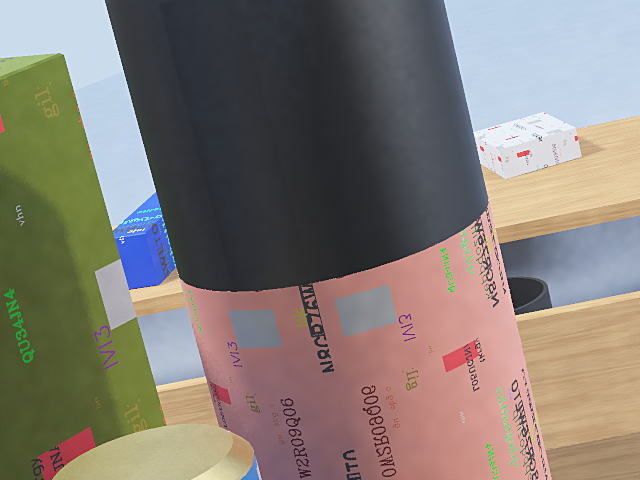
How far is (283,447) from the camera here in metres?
0.535

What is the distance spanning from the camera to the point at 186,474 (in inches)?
18.40

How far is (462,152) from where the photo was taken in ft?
1.745

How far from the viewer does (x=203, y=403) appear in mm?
1435

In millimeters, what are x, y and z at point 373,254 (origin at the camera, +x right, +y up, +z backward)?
(14, -4, -515)

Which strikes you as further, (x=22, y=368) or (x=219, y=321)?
(x=22, y=368)

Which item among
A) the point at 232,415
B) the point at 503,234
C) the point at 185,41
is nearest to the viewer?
the point at 185,41

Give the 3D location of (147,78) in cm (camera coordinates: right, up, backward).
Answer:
(-4.4, 4.1, -51.9)

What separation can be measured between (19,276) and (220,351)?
0.314ft

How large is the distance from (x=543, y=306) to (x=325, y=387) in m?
0.980

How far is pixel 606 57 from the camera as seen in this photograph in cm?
487.9

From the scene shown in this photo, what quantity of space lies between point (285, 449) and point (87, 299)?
118 mm

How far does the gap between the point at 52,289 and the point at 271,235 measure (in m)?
0.125

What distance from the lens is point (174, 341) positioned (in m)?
1.708

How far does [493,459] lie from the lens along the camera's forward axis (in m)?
0.540

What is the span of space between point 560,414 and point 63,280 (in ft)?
2.748

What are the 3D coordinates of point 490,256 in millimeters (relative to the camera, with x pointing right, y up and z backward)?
(46, -4, -542)

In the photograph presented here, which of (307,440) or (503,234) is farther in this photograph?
(503,234)

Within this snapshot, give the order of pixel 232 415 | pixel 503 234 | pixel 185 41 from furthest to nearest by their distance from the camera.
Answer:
pixel 503 234 > pixel 232 415 > pixel 185 41

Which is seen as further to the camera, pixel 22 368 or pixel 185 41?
pixel 22 368

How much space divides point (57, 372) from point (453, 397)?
0.477ft

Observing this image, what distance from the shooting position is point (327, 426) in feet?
1.731

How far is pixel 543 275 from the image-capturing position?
1663mm
